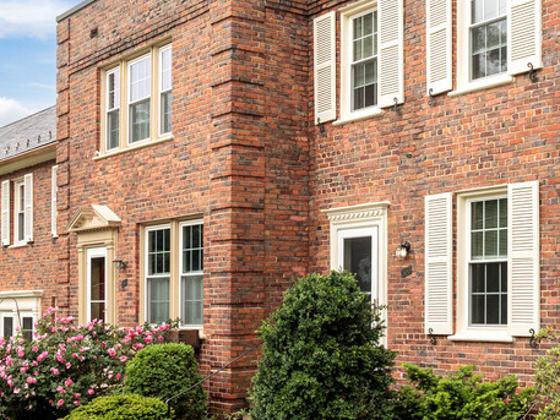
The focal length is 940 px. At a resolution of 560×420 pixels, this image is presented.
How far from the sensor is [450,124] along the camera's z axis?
11.4 metres

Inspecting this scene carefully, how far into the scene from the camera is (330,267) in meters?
13.3

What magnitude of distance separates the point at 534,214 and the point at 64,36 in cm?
1123

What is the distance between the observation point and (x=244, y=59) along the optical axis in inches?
525

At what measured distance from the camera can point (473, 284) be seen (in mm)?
11101

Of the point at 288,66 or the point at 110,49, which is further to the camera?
the point at 110,49

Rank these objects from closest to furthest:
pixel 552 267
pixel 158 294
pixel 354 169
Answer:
1. pixel 552 267
2. pixel 354 169
3. pixel 158 294

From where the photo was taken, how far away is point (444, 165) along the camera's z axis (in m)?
11.4

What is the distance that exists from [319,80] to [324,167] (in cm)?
129

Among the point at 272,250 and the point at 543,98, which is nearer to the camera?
the point at 543,98

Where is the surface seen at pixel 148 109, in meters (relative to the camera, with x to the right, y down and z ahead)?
(-2.16, -1.67, 15.79)

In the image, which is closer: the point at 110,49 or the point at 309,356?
the point at 309,356

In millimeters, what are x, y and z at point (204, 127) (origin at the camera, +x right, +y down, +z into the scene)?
(-1102, -1209, 13913)

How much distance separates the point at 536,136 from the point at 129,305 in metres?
8.02

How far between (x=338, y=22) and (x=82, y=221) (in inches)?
249

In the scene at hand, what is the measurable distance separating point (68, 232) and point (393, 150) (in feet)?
25.2

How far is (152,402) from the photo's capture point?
11.6m

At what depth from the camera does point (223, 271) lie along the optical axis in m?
13.2

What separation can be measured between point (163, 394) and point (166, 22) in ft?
19.6

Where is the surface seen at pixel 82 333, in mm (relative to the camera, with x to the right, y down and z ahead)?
(-2824, 1772, 14037)

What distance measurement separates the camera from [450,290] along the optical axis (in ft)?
36.7

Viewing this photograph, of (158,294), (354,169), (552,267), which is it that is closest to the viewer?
(552,267)

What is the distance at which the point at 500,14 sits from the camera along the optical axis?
36.2 ft
